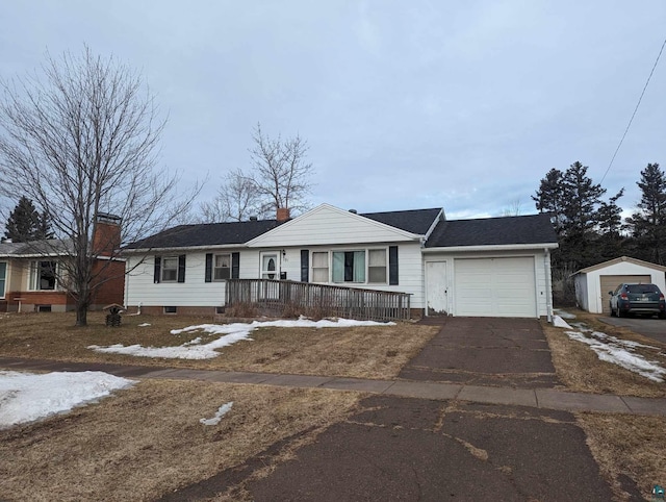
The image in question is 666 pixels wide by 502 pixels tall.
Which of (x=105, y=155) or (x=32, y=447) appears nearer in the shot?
(x=32, y=447)

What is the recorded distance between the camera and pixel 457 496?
3330 millimetres

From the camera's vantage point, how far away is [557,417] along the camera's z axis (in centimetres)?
520

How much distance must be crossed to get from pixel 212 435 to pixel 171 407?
4.46 ft

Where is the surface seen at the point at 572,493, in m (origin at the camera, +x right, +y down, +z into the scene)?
(1.75, 1.77, 3.36)

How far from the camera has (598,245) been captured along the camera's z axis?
38.6 meters

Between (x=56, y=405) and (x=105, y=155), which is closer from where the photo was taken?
(x=56, y=405)

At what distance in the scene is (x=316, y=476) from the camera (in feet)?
12.1

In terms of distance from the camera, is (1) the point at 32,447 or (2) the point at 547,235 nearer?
(1) the point at 32,447

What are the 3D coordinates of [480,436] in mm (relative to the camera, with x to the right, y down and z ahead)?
(1458, 1839, 4555)

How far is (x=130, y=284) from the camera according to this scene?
804 inches

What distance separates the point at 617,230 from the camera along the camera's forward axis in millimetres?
42969

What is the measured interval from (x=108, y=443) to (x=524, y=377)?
5.91m

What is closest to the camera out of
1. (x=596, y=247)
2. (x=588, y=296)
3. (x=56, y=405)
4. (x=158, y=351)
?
(x=56, y=405)

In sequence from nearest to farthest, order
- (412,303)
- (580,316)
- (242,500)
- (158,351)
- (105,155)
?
1. (242,500)
2. (158,351)
3. (105,155)
4. (412,303)
5. (580,316)

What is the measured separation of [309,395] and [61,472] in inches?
124

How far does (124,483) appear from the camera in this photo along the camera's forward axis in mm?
3629

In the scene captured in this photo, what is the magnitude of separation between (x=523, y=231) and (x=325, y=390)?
39.1 feet

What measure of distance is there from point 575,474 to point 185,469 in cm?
319

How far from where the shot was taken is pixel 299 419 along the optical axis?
523cm

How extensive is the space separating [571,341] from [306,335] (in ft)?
20.2

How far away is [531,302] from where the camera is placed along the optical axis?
1516 cm

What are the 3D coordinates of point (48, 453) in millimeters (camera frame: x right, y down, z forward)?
(-2653, 1887, 4289)
